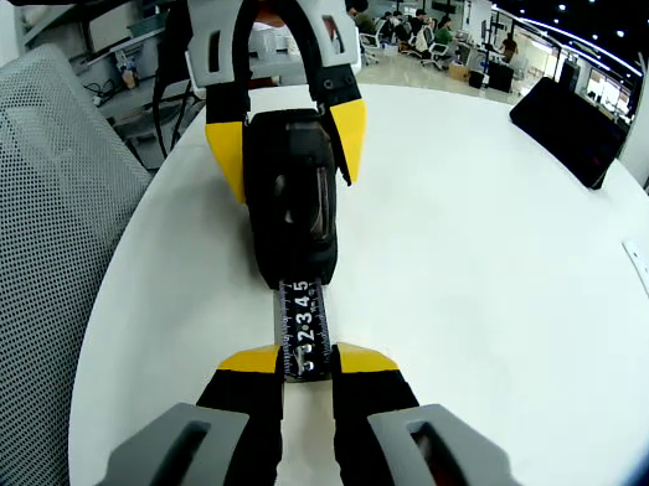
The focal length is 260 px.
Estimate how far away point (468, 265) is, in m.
0.155
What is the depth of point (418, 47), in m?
3.407
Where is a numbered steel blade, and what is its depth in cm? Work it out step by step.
Location: (305, 334)
Edges: (282, 332), (327, 329)
Span in the image = √((327 − 282)² + (332 − 329)²) = 45 px
Actual span ≈ 2.2 cm
Distance from the camera = focal length × actual span / span in the image = 260 × 2.2 / 45 = 12.7 cm
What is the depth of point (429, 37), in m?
3.223
